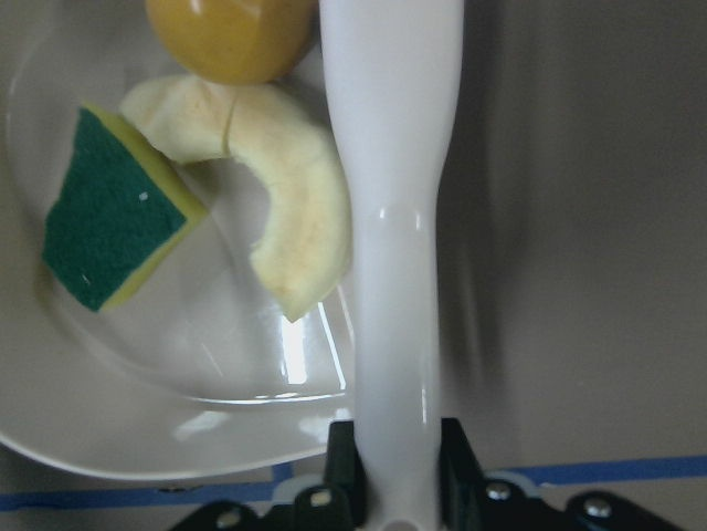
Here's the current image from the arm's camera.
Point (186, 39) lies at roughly 0.17 m from the camera.
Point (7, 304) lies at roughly 0.23 m from the camera.
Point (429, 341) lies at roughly 0.14 m from the camera.
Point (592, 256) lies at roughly 0.21 m from the camera.
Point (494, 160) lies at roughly 0.21 m from the camera.
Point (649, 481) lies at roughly 0.22 m from the camera.
